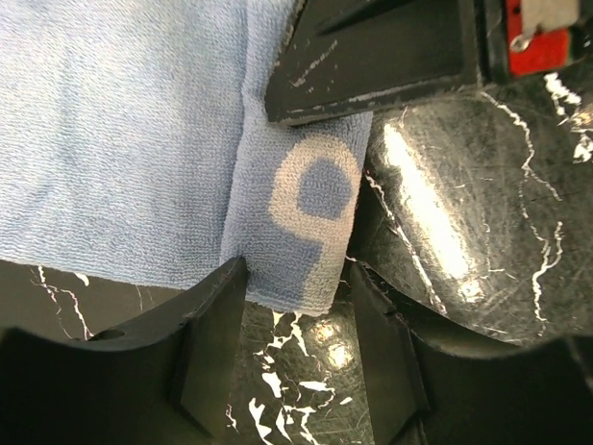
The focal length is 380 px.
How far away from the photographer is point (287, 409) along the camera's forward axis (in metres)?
0.182

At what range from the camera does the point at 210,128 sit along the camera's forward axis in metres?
0.141

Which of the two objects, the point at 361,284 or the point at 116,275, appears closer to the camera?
the point at 361,284

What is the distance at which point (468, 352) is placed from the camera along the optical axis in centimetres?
6.5

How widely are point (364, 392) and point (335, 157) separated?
0.372 ft

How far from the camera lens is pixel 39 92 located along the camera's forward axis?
0.467 feet

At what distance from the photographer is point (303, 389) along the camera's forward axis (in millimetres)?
179

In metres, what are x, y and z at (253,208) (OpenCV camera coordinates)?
(-0.016, -0.005, 0.138)

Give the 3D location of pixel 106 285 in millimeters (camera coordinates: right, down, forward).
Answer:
(-92, 31, 181)

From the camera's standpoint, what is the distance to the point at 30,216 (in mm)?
150

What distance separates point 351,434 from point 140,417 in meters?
0.148

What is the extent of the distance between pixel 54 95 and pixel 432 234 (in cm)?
15.9

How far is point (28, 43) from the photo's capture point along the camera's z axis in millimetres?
139

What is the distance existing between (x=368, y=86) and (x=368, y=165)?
6.5 centimetres

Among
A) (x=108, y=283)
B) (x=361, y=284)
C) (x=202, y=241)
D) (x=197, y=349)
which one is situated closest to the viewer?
(x=197, y=349)

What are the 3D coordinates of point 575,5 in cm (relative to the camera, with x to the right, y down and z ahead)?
(4.1, -3.2, 5.4)

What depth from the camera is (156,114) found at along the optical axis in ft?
0.461

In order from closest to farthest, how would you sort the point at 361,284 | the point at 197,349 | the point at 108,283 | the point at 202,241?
the point at 197,349 → the point at 361,284 → the point at 202,241 → the point at 108,283

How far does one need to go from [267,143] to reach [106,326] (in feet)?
0.417

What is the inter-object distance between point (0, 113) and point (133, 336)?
0.125 metres

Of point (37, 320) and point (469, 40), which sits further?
point (37, 320)

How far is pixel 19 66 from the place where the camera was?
0.141m

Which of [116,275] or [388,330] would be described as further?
[116,275]
